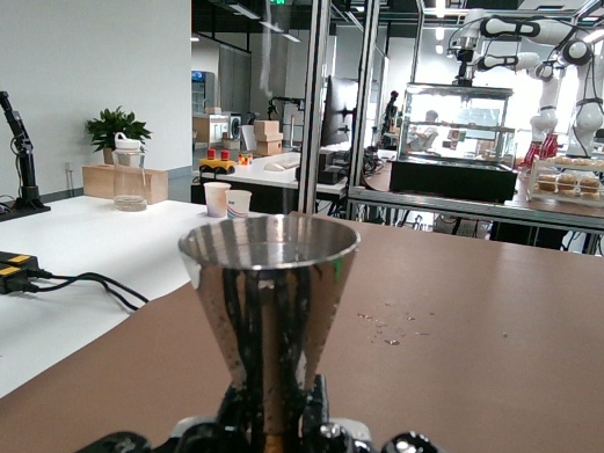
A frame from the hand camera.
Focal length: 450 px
Q: Compute the depth of the jigger located at column 270, row 311 in camera coordinates. Measure in meters. Reply in plain English.
A: The jigger located at column 270, row 311 lies at roughly 0.107 meters from the camera.
Q: depth of pixel column 584, row 309
Measure in meters. Reply in plain English.
A: From the look of it, pixel column 584, row 309 is 0.766 meters from the camera.
Q: From the camera, how far is pixel column 139, row 284? Measure in meters. Reply in plain English.
A: The z-distance from the camera to pixel column 139, row 284 is 0.761 meters.
Q: Depth to pixel column 218, row 235, please. Measure in meters. Reply in plain English.
A: The estimated depth of pixel column 218, row 235 from the camera is 0.131 meters.
Q: Let me know the depth of pixel column 151, row 302. Measure in meters. Reply in plain English.
A: In this image, the depth of pixel column 151, row 302 is roughly 0.673 meters.
Q: How far off is pixel column 172, row 287 from whoever took this picture? Measure in meters. Reply in plain English.
A: In camera coordinates, pixel column 172, row 287 has a depth of 0.754 meters.
Q: The jigger located at column 270, row 311 from pixel column 172, row 287, distance? Measure in meters. Reply in plain English.
A: The estimated distance from pixel column 172, row 287 to the jigger located at column 270, row 311 is 0.686 meters.
Q: How far is pixel column 410, row 300 from where the picture was taken? Measure in meters. Reply in plain English.
A: The scene depth at pixel column 410, row 300 is 0.755 meters.
